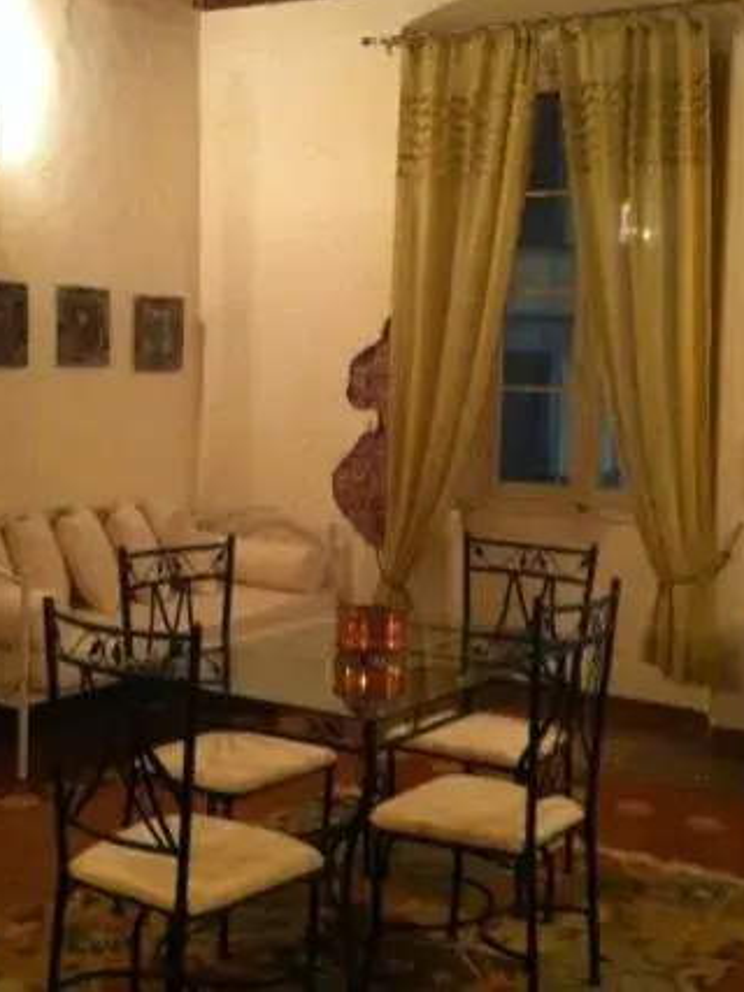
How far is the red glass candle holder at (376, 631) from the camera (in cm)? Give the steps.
Edges: (336, 627), (408, 628)
Physical size ≈ 17.5 cm
Size in the image = √((408 - 336)² + (628 - 627)²) = 72 px
Focal length ≈ 1540 px
Distance = focal length × physical size / size in the image = 1540 × 17.5 / 72 = 374.3 cm
